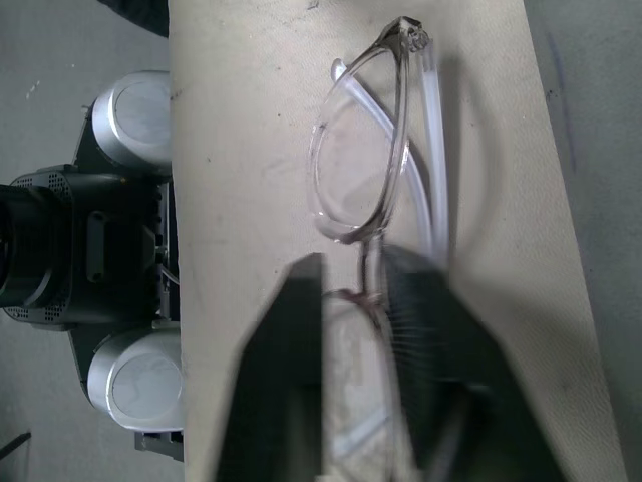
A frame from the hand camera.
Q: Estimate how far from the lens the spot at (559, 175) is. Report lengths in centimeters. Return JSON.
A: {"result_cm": 8.9}
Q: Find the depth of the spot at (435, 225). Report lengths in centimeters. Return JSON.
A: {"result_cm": 9.7}
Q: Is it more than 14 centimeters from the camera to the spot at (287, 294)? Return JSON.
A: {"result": false}
